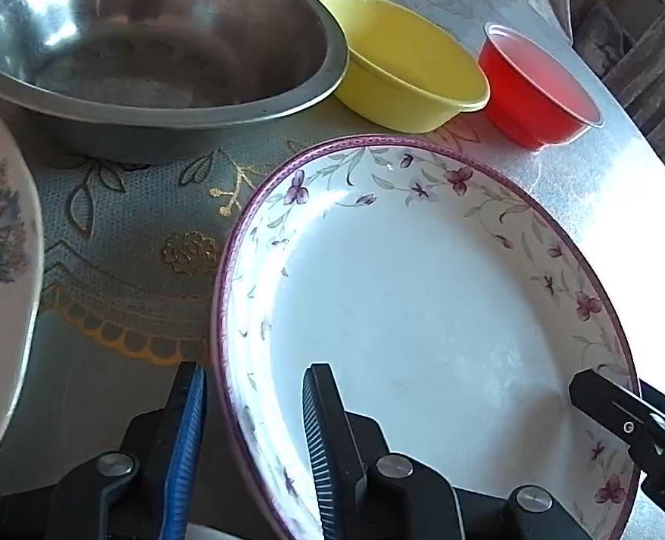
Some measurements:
<question>So how far is the spot at (x=602, y=465) from the floral plate at (x=425, y=324) (inches)?</question>
<answer>Estimated: 4in.</answer>
<question>How far away does the spot at (x=606, y=61) sit from the point where this was shot (inches)?</question>
<answer>80in from the camera.</answer>
<question>How far is the floral plate at (x=425, y=324) from me, looking through this camera (inches)?</question>
<answer>7in or so.</answer>
<question>Would you say the spot at (x=312, y=291) is behind the spot at (x=295, y=469), depth-wise, from the camera's view? Return a boolean.</question>
<answer>True</answer>
<question>Depth to the spot at (x=307, y=20), please. Measure in inches.</question>
<answer>It's roughly 8in from the lens.</answer>
<question>The spot at (x=597, y=341) — depth (inches)?</question>
<answer>It's 8in away.</answer>
<question>The spot at (x=602, y=465) or the spot at (x=17, y=382): which one is farther away from the camera?</question>
<answer>The spot at (x=602, y=465) is further.</answer>
